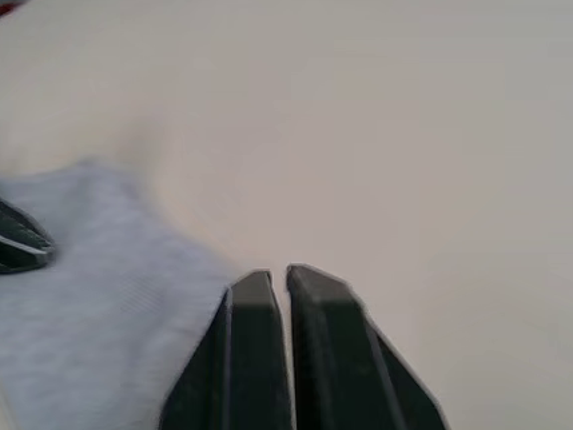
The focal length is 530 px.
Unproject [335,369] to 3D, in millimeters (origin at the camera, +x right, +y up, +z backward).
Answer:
(6, -20, -66)

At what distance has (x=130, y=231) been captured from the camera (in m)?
0.199

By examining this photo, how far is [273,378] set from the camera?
64mm

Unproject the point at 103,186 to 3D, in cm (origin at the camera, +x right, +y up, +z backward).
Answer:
(-8.1, 1.3, -23.0)

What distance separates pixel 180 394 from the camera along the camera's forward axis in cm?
6.4

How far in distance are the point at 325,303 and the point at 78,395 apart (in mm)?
92

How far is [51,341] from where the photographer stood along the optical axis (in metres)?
0.158

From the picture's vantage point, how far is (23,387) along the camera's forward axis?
145 millimetres

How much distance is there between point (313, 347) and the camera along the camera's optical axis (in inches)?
2.76

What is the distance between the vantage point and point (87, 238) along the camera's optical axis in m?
0.203

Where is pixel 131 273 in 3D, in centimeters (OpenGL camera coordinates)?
(-5.3, -2.0, -17.7)

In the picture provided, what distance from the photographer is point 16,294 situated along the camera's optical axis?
19.2cm

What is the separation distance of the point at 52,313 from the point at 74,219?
0.056m

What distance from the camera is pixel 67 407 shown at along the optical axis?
0.133m

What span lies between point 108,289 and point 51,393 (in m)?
0.043
